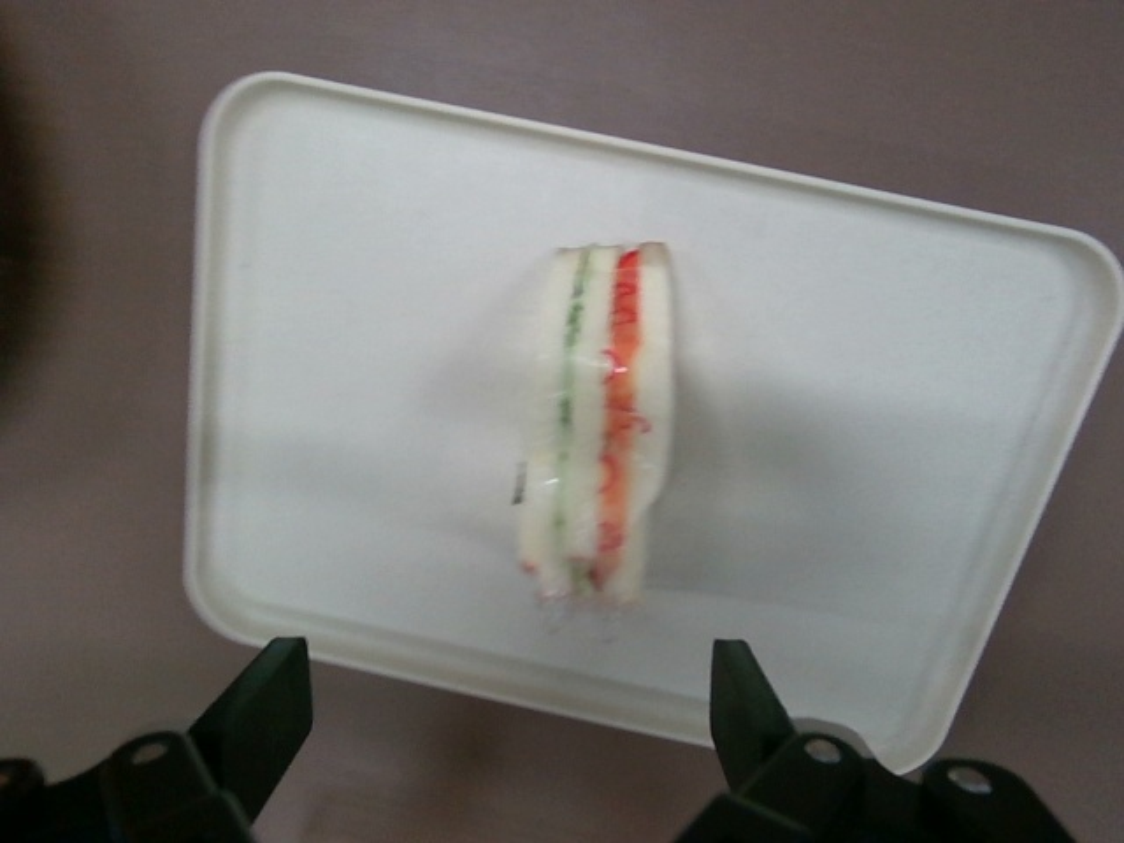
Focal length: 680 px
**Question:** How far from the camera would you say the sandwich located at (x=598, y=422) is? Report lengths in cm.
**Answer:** 24.0 centimeters

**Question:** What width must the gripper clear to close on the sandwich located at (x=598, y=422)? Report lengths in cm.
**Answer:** 5.2 centimeters

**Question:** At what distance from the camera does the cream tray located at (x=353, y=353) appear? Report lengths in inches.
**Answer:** 12.1 inches

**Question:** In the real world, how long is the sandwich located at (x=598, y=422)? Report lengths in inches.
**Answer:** 5.3 inches

